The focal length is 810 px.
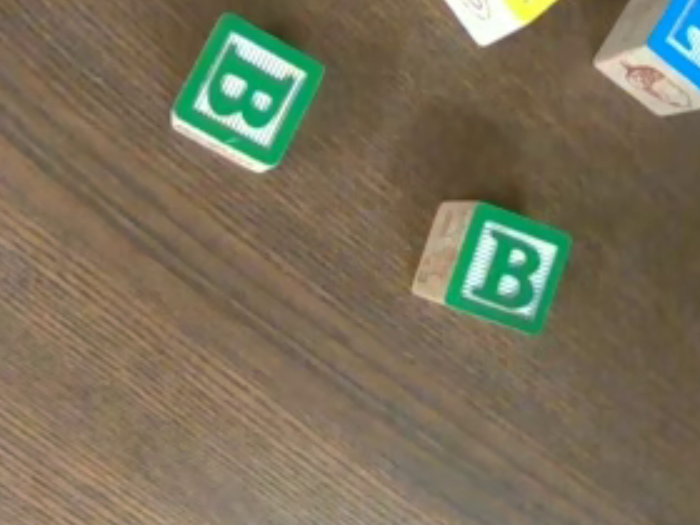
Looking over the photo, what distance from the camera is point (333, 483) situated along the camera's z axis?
247 mm

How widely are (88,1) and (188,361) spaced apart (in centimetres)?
10.6

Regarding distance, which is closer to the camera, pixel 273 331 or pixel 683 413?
pixel 273 331

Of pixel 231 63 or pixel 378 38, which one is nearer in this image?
pixel 231 63

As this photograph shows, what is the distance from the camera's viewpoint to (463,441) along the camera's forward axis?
0.26 meters

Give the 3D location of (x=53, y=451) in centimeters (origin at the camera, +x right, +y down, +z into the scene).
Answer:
(-8.5, 5.4, 22.9)

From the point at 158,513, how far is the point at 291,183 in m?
0.10

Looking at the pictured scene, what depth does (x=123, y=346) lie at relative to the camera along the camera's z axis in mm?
232

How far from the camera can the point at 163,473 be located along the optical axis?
23.6 centimetres

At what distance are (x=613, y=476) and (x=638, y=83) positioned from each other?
12.5cm

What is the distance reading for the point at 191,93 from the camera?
0.20 m

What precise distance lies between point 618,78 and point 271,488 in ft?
0.54

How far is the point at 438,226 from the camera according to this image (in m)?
0.24

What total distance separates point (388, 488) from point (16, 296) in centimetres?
12.4

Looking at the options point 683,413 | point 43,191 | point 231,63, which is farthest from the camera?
point 683,413

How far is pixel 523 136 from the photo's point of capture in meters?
0.25

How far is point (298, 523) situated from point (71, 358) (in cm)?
8.4

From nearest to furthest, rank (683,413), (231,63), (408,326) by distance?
1. (231,63)
2. (408,326)
3. (683,413)

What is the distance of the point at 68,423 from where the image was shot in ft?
0.75

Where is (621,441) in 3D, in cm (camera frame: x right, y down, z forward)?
(8.8, 5.8, 26.6)

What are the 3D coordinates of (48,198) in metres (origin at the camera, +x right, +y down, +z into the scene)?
(-0.085, -0.018, 0.225)

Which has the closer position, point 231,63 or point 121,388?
point 231,63

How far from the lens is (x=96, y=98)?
22.6 centimetres
